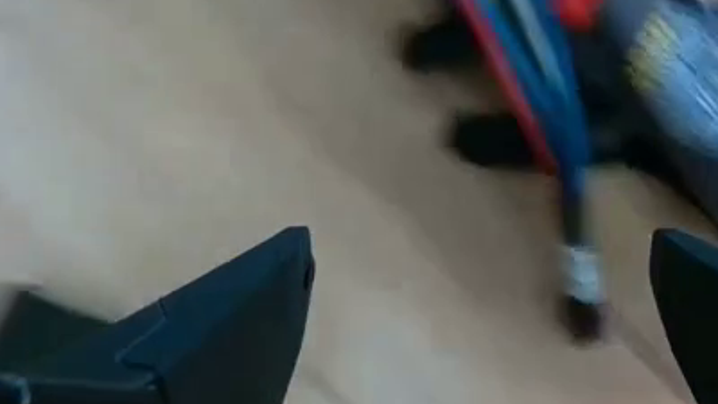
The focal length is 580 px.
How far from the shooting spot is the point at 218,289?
79 millimetres

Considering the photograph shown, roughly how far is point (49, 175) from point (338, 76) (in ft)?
0.258

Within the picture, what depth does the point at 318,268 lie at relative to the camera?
0.549 feet

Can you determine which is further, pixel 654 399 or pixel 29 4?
pixel 654 399

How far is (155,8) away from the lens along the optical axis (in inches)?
6.41

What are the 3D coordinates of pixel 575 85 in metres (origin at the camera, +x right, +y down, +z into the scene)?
(0.062, -0.033, 0.160)

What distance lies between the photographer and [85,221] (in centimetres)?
15.9

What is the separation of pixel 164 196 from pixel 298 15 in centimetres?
6.2

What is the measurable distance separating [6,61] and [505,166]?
138mm

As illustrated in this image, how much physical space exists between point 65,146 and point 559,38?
13.4cm

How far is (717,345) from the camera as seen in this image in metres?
0.081

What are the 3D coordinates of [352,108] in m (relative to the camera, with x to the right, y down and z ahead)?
(-0.001, -0.027, 0.170)

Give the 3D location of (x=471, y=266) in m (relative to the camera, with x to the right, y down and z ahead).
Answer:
(0.034, 0.019, 0.173)

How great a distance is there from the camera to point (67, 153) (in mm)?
159

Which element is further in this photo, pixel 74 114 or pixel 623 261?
pixel 623 261

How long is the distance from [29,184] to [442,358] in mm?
118

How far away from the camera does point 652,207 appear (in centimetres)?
18.3

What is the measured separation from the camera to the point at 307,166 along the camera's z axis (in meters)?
0.168

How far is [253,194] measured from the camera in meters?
0.165

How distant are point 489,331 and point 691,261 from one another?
93 mm
